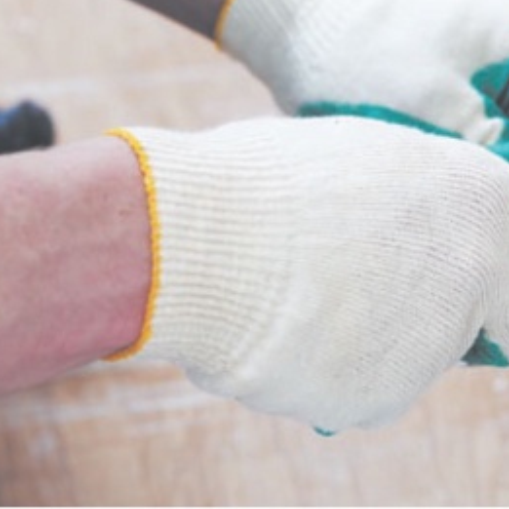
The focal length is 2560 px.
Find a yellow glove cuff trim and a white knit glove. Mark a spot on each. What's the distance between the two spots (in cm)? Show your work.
Yellow glove cuff trim: at (155, 244), depth ≈ 81.7 cm
White knit glove: at (355, 266), depth ≈ 83.7 cm
Difference in the image plane ≈ 6.3 cm
Depth difference = 83.7 - 81.7 = 2.0 cm
Total distance = sqrt(difference in the image plane^2 + depth difference^2) = sqrt(6.3^2 + 2.0^2) = 6.6 cm
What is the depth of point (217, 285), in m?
0.822
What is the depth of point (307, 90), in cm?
100.8
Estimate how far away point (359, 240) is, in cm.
83.8
